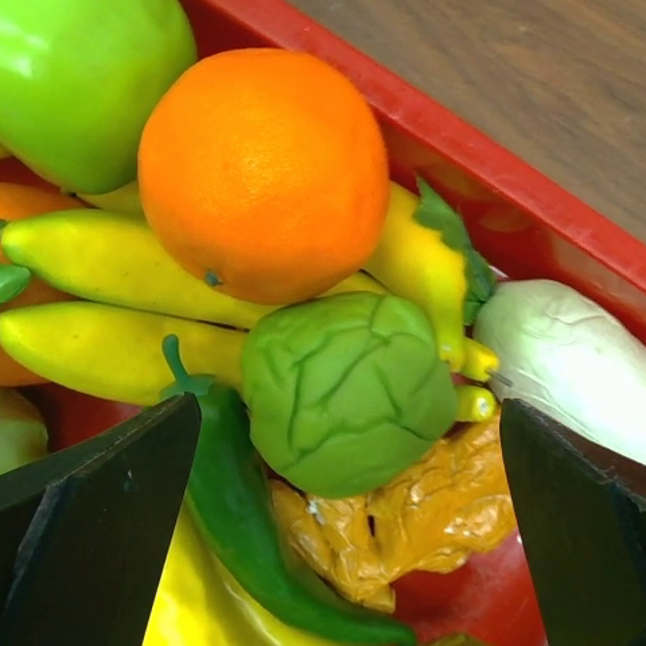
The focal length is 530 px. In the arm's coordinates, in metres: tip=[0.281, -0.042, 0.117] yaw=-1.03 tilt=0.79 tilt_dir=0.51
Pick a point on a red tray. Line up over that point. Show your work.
Red tray: at (533, 229)
Going straight down, the gripper lands at: (347, 413)
Error right in the picture ~ 0.064 m
Error up in the picture ~ 0.056 m
Picture right, in the arm's axes = (cos(yaw), sin(yaw)) = (cos(-1.03), sin(-1.03)) = (0.515, -0.857)
Picture up, in the arm's axes = (-sin(yaw), cos(yaw)) = (0.857, 0.515)
Move = error right * picture right + error up * picture up = 0.064 * (0.515, -0.857) + 0.056 * (0.857, 0.515) = (0.081, -0.026) m
Target = tip + move = (0.281, -0.042) + (0.081, -0.026) = (0.362, -0.068) m
Length of the move = sqrt(0.081**2 + (-0.026)**2) = 0.085 m
Lined up to begin with (within 0.02 m)? 0.085 >= 0.02, so no
